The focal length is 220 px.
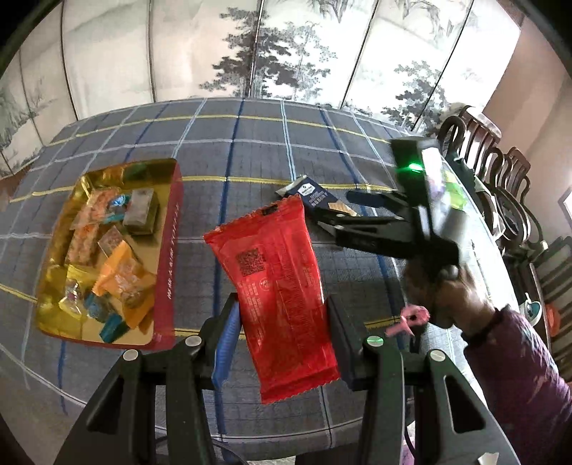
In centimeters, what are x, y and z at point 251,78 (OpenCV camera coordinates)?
(-15.1, -73.5, 77.1)

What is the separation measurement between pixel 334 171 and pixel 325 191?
0.244ft

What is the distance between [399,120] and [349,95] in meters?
0.356

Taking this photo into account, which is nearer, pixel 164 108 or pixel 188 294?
pixel 188 294

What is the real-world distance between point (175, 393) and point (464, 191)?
2.362ft

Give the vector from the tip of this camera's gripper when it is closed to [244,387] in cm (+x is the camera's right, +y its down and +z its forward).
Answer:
(-3.8, 10.1, 4.2)

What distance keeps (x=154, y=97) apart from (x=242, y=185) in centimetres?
98.0

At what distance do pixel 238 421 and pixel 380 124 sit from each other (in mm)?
745

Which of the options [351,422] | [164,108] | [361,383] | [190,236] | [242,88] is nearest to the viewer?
[361,383]

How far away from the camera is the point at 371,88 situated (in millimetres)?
879

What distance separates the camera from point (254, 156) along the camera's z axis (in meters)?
0.349

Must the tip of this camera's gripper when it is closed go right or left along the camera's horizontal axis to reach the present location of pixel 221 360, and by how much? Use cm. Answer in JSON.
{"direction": "left", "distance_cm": 2.3}

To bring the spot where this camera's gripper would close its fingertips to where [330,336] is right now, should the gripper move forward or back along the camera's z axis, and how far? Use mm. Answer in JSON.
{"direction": "back", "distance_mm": 29}

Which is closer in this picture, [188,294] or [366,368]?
[366,368]

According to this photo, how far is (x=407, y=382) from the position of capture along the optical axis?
0.197 ft

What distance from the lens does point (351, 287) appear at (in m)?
0.250

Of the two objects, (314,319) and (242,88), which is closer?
(314,319)

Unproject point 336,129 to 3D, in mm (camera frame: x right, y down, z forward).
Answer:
(122, -270, 463)

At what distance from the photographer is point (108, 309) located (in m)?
0.167

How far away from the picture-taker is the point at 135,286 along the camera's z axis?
6.91 inches

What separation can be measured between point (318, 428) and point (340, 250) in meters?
0.212

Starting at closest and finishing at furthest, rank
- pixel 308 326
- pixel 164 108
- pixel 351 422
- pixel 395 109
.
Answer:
pixel 308 326, pixel 351 422, pixel 164 108, pixel 395 109

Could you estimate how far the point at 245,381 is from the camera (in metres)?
0.176

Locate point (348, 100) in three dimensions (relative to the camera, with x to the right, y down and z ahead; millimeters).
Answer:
(335, -757, 954)

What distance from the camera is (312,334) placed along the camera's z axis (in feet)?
0.335

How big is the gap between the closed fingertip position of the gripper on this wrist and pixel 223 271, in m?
0.124

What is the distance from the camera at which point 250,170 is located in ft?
1.074
